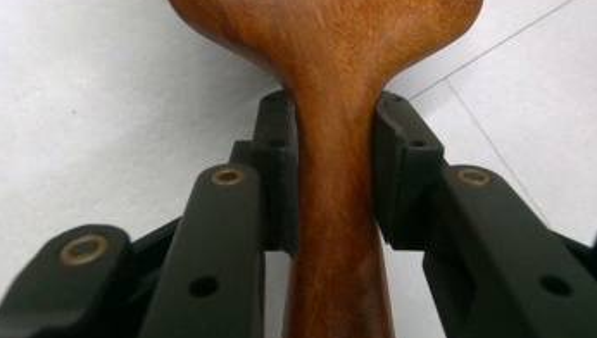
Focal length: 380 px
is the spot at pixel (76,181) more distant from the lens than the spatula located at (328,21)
Yes.

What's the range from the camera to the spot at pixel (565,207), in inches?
Approx. 5.6 in.

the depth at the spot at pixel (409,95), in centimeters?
Approx. 14.2 cm.

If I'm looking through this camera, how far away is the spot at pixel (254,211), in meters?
Approx. 0.069 m.

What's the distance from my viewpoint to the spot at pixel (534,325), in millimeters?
Approx. 46 mm.

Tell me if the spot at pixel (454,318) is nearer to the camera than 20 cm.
Yes.

